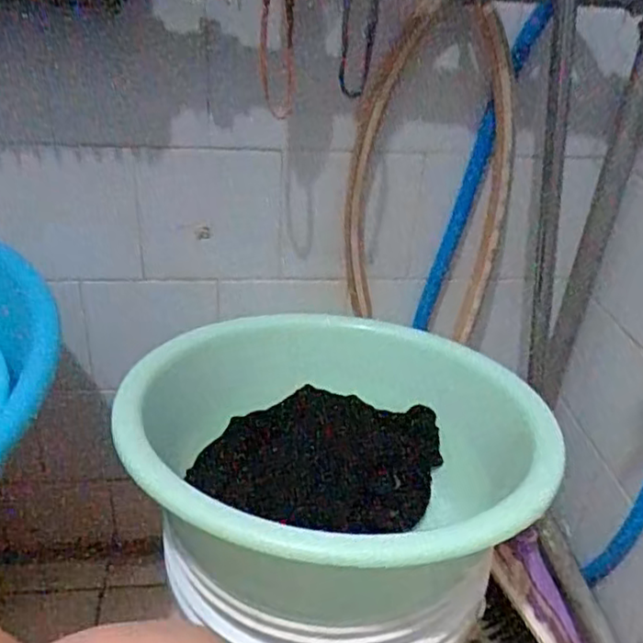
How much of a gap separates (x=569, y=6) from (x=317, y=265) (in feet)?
1.135

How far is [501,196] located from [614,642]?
19.44 inches

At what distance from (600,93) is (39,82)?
1.606 ft

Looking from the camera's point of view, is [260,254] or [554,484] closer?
[554,484]

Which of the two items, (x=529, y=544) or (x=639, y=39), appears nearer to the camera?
(x=639, y=39)

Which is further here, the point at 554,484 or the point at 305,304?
the point at 305,304

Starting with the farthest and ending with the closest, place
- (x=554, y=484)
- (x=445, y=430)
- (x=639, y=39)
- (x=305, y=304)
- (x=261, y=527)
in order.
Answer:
(x=305, y=304)
(x=445, y=430)
(x=639, y=39)
(x=554, y=484)
(x=261, y=527)

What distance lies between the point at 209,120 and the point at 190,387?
0.246 meters

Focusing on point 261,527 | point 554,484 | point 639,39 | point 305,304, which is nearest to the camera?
point 261,527

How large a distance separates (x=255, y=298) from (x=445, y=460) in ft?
0.918

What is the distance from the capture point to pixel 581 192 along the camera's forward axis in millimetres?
677

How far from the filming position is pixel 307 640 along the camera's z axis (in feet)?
1.639

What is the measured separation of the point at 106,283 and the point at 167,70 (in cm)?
34.5

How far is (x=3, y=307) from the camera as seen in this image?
2.030 feet

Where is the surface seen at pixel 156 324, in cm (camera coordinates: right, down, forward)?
(-20.9, 0.4, 84.4)

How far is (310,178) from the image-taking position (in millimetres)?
722

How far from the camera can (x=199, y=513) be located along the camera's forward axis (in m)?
0.425

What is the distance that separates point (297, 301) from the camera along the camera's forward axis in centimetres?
77.6

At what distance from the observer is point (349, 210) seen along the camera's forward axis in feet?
2.297

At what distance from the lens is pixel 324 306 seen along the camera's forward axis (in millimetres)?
784

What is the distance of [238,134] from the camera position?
2.110ft

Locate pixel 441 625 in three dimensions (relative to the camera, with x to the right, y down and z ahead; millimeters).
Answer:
(95, 240, 527)

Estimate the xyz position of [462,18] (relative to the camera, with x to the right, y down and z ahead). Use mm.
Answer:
(131, -282, 620)
